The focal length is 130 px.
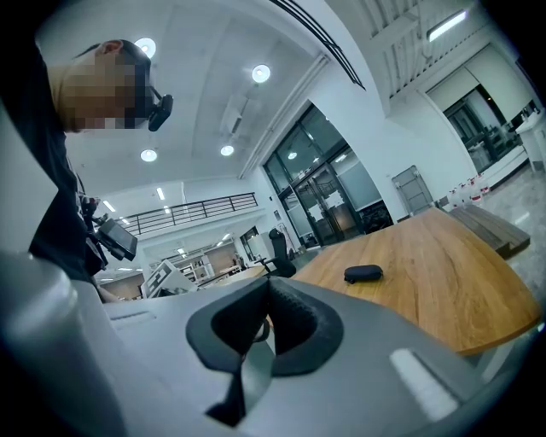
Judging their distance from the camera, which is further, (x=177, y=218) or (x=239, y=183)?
(x=239, y=183)

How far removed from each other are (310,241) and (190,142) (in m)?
5.981

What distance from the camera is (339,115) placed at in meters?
2.584

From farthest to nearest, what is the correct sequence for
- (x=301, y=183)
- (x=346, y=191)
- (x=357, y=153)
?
1. (x=301, y=183)
2. (x=346, y=191)
3. (x=357, y=153)

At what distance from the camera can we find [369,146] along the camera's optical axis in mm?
2297

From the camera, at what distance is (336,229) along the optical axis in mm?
3814

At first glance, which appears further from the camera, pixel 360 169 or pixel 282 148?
pixel 282 148

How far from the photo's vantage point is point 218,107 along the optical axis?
3350 millimetres

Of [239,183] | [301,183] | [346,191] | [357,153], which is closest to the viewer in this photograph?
[357,153]

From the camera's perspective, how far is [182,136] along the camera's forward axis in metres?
3.657

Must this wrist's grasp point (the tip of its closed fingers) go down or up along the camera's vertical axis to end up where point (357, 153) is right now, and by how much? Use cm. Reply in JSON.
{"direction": "up", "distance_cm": 152.7}

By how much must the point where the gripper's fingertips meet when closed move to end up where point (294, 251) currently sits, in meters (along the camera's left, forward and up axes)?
(-0.944, 4.759, -1.385)

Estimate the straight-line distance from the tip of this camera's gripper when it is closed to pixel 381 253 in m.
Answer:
0.678

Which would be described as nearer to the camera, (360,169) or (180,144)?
(360,169)

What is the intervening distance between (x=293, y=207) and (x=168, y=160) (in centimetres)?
543.5

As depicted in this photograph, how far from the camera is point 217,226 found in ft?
15.304

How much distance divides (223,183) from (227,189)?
1.204ft

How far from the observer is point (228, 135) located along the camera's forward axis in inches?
172.84

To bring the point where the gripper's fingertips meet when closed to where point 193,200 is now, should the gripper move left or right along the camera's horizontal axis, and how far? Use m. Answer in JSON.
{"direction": "left", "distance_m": 3.109}

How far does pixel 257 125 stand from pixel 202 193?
348.2 cm

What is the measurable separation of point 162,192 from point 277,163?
541.1cm

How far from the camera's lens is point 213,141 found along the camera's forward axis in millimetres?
4476

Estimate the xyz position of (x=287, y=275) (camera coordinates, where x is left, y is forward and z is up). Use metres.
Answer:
(-0.244, 1.714, -0.860)

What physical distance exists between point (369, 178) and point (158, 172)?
7284mm

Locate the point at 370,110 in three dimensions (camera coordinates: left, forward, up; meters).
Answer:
(-2.243, 1.970, 2.334)

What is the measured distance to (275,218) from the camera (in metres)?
5.386

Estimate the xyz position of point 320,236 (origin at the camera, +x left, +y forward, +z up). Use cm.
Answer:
(-177.3, 439.5, -80.0)
